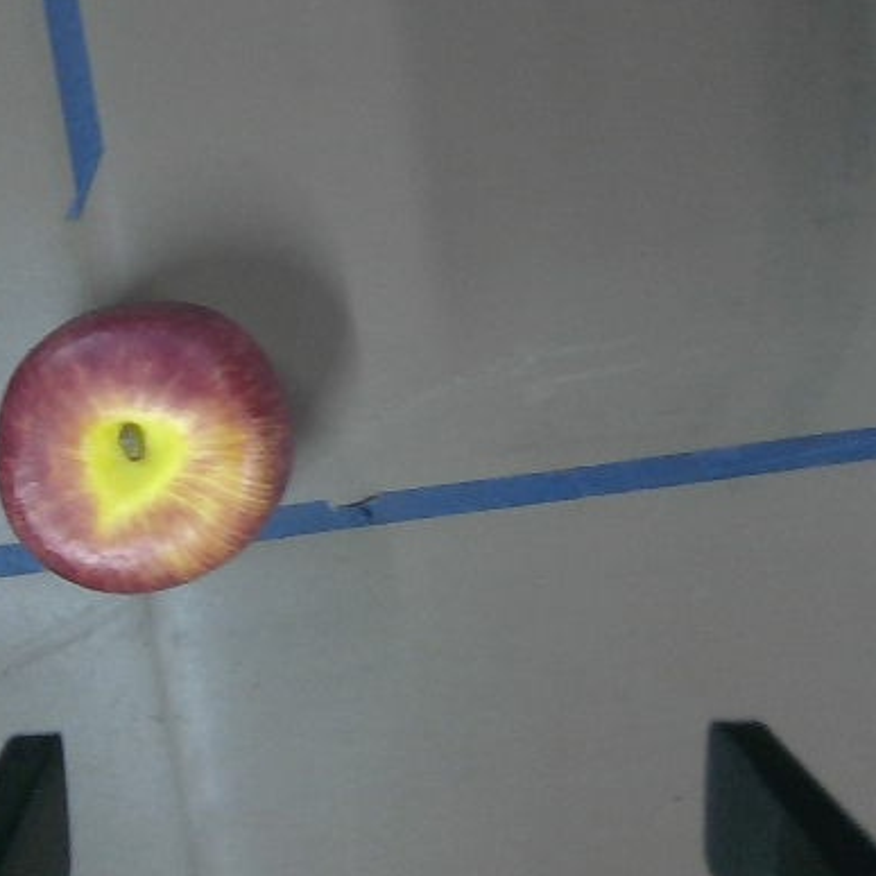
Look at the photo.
Operator: For alignment with the red apple, what lateral step should the arm take (centimetres)? Format: JSON Positive means left.
Robot: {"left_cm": 5}
Operator: How far forward along the tool axis does the red apple sit relative to the gripper's fingertips (centimetres)? Format: JSON
Robot: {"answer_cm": 9}
